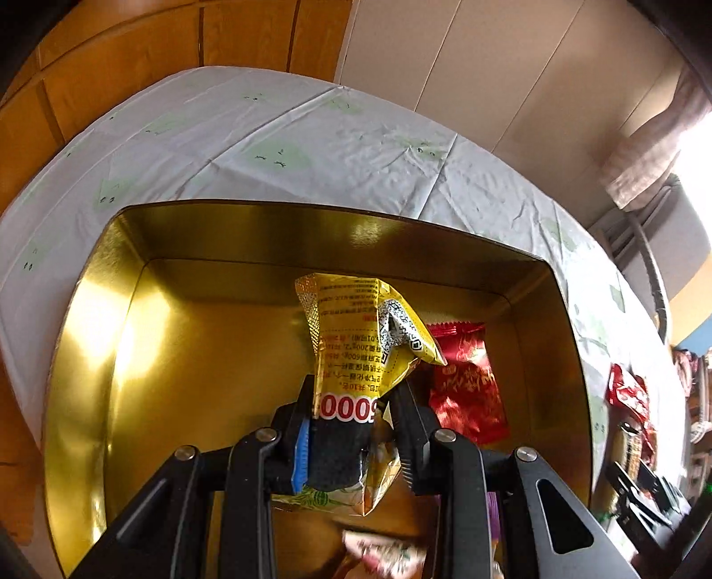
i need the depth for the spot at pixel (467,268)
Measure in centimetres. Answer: Around 16.4 centimetres.
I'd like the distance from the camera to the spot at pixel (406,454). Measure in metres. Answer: The depth is 0.073 metres.
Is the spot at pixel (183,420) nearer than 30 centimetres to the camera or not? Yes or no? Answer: Yes
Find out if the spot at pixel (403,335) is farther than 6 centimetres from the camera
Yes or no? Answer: Yes
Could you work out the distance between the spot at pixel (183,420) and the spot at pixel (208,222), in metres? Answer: Best guess: 0.109 metres.
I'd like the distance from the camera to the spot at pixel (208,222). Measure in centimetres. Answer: It's roughly 13.0 centimetres from the lens.
